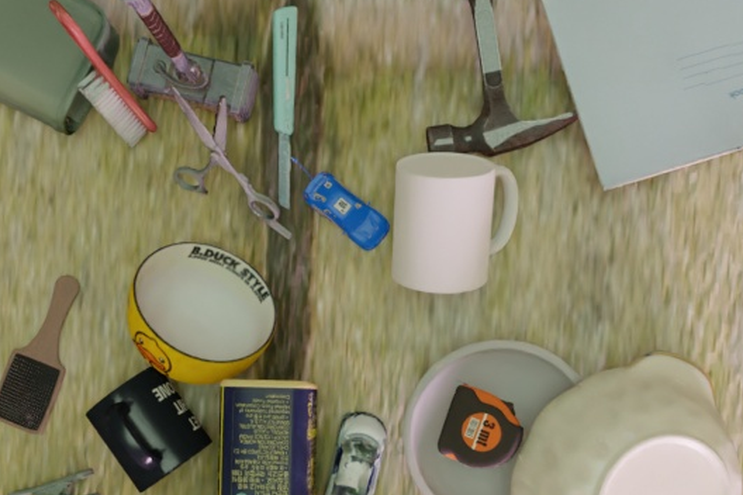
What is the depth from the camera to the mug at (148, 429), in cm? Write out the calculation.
Edge pixels: (120, 385), (178, 468)
Actual size across the view: about 8.0 cm
Size in pixels = sqrt((178 - 120)^2 + (468 - 385)^2) = 101 px
Focal length: about 1290 px
Distance = focal length * actual size / size in pixels = 1290 * 8.0 / 101 = 102.2 cm
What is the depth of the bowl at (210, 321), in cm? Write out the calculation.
Edge pixels: (127, 313), (276, 313)
Actual size across the view: about 11.8 cm
Size in pixels = 276 - 127 = 149 px
Distance = focal length * actual size / size in pixels = 1290 * 11.8 / 149 = 102.2 cm
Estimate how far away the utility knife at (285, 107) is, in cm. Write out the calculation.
Edge pixels: (284, 6), (284, 210)
Actual size across the view: about 16.6 cm
Size in pixels = 210 - 6 = 204 px
Distance = focal length * actual size / size in pixels = 1290 * 16.6 / 204 = 105.0 cm
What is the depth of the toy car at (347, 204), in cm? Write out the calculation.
Edge pixels: (292, 160), (386, 237)
Actual size across the view: about 9.6 cm
Size in pixels = sqrt((386 - 292)^2 + (237 - 160)^2) = 122 px
Distance = focal length * actual size / size in pixels = 1290 * 9.6 / 122 = 101.5 cm
